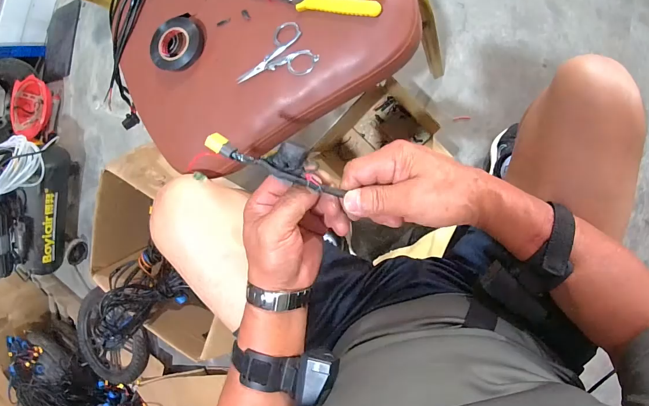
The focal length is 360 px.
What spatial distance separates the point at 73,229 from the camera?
1.216m

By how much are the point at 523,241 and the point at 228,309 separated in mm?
335

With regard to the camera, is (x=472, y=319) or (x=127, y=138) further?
(x=127, y=138)

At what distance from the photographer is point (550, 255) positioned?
245 millimetres

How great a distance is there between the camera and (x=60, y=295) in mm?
1300

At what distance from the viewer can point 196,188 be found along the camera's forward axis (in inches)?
15.65

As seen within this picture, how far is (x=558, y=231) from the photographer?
245 mm

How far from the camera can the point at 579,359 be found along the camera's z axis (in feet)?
1.000

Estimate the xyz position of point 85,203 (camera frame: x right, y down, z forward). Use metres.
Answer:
(-0.931, -0.032, 1.171)

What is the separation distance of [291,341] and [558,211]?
0.887 feet

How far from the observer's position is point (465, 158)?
0.757 meters

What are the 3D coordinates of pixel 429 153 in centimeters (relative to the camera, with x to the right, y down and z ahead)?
(8.4, -4.2, 27.9)

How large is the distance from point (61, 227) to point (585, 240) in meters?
1.487

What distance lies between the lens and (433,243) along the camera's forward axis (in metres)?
0.556

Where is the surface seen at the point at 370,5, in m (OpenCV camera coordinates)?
(0.044, -0.207, 0.330)

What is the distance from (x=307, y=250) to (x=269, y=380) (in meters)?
0.127

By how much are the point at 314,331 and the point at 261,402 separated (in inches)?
4.91

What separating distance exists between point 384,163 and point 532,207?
0.130m

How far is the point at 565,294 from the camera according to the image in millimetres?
251
